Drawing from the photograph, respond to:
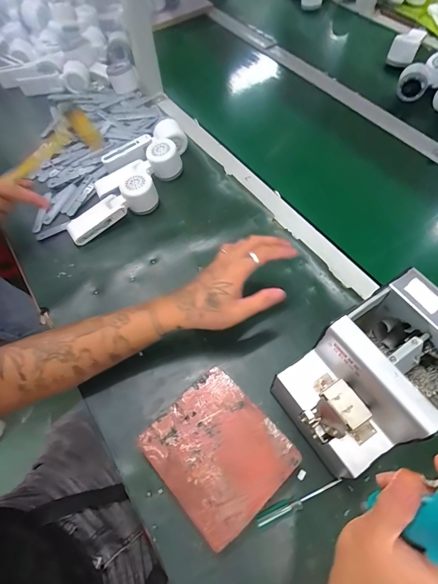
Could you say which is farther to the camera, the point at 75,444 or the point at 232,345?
the point at 75,444

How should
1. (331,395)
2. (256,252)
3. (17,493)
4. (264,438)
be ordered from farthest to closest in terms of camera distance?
(17,493)
(256,252)
(264,438)
(331,395)

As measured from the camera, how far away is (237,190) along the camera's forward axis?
61.0cm

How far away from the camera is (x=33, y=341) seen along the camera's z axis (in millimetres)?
397

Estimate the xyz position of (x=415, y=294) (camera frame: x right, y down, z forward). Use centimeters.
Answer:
(20.0, 0.2, 33.7)

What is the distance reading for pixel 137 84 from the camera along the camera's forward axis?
2.647 feet

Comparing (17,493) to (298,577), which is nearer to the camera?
(298,577)

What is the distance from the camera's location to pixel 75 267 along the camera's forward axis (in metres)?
0.55

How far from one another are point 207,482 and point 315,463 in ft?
0.44

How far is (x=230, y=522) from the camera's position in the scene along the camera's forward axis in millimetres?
338

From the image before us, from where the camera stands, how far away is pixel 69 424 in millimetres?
604

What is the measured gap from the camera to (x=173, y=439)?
37.8cm

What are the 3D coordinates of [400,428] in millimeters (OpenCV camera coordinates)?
(181, 136, 328)

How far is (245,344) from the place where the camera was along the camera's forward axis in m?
0.47

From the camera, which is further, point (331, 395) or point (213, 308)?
point (213, 308)

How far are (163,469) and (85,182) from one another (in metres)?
0.52

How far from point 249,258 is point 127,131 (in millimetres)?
463

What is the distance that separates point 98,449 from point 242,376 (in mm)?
300

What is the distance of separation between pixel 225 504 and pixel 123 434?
0.509 feet

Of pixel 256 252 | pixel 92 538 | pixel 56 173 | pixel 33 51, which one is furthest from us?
pixel 33 51

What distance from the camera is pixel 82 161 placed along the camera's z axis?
653 millimetres

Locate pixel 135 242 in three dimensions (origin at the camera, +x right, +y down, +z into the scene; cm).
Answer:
(-14.4, -8.5, 57.2)

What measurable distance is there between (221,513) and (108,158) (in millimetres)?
603
